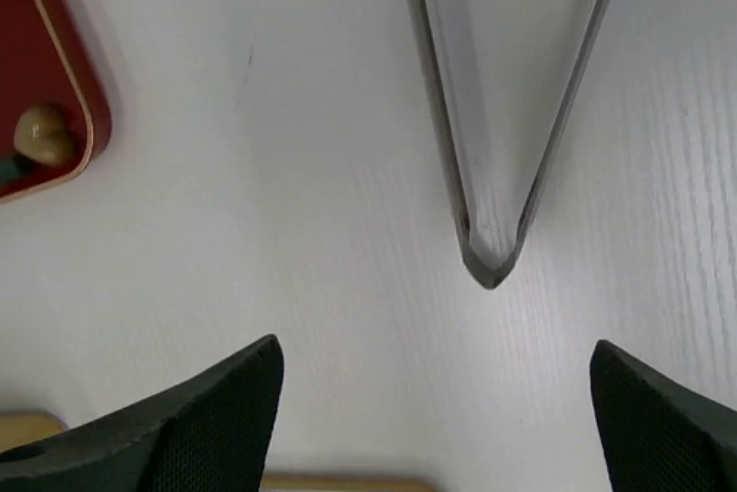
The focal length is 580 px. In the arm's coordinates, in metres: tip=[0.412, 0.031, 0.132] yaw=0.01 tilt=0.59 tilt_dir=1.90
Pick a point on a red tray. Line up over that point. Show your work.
Red tray: at (27, 52)
Spot straight below the gripper: (494, 241)
Error right in the image ≈ -0.224 m
Error up in the image ≈ 0.081 m
Image right, in the arm's axes = (cos(yaw), sin(yaw)) = (cos(0.01), sin(0.01)) = (1.000, 0.010)
Image up, in the arm's axes = (-sin(yaw), cos(yaw)) = (-0.010, 1.000)
Move = error right × image right + error up × image up = -0.224 × (1.000, 0.010) + 0.081 × (-0.010, 1.000) = (-0.225, 0.079) m
Target = tip + move = (0.412, 0.031) + (-0.225, 0.079) = (0.187, 0.110) m
Length of the move = √((-0.225)² + 0.079²) = 0.238 m
Lined up already (within 0.02 m)? 0.238 ≥ 0.02, so no
